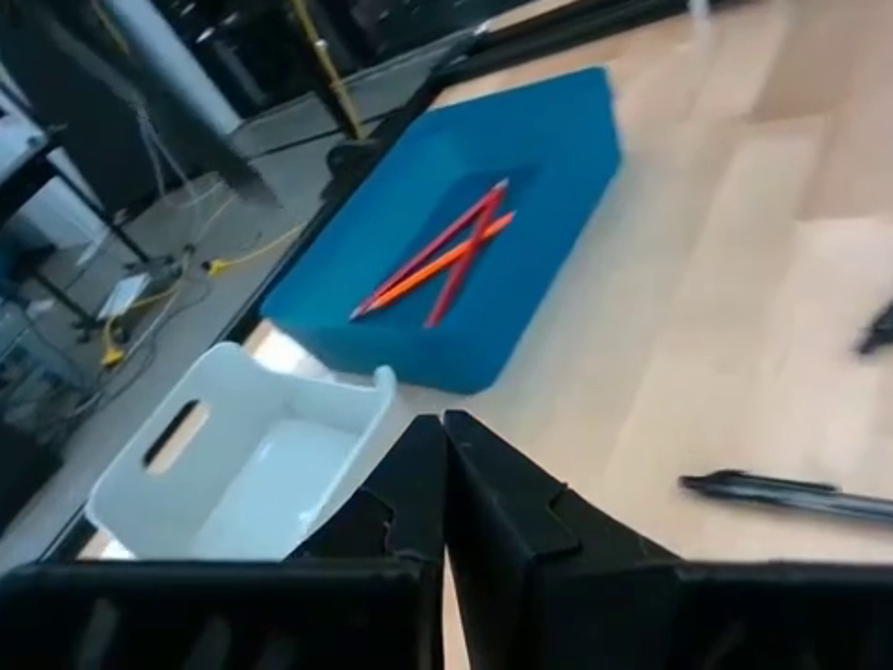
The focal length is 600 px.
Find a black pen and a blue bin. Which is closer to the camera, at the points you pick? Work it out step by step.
Black pen: pixel (732, 484), depth: about 24.4 cm
Blue bin: pixel (534, 136), depth: about 49.4 cm
Compare the depths: 24.4 < 49.4
Answer: black pen
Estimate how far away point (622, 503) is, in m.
0.271
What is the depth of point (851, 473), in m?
0.229
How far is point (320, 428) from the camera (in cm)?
42.0
